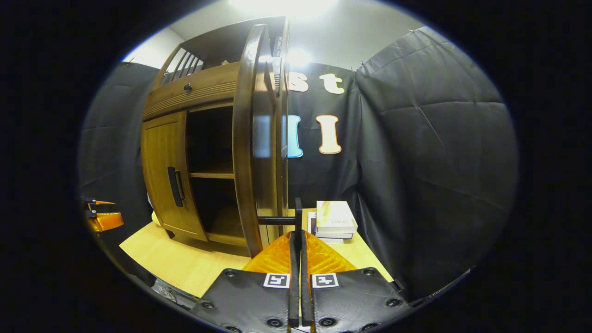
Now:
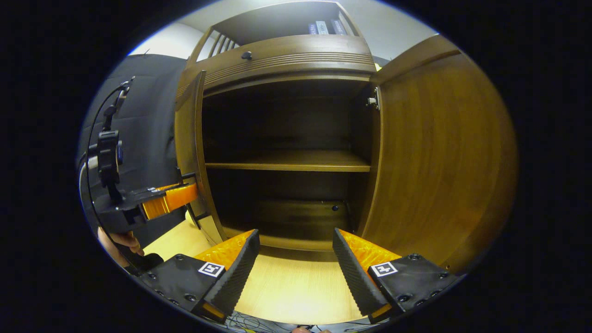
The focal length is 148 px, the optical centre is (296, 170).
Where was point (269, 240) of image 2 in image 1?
[211, 237]
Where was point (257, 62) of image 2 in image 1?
[195, 92]
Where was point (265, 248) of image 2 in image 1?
[212, 245]
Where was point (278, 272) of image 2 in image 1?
[220, 264]
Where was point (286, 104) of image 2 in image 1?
[229, 120]
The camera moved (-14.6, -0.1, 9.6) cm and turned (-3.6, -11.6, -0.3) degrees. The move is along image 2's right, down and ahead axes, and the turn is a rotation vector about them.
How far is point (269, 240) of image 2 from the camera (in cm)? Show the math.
In image 1: (211, 237)
Lens distortion: too large to triangulate
Depth by eye ≈ 43.4 cm
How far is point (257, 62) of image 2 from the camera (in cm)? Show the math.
In image 1: (195, 92)
Lens distortion: too large to triangulate
Depth by eye ≈ 24.8 cm
